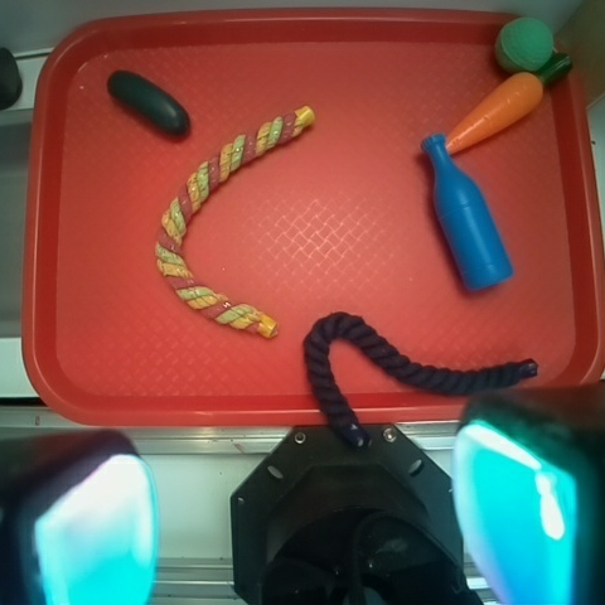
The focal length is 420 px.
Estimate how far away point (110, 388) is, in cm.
27.2
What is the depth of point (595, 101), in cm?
27.7
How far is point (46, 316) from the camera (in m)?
0.267
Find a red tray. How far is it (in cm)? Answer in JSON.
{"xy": [66, 352], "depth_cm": 27.2}
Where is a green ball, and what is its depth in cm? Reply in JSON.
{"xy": [523, 43], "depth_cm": 27.2}
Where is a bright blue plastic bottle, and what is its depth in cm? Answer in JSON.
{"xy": [472, 226], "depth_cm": 25.8}
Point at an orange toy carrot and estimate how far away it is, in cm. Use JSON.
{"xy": [501, 111], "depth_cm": 27.7}
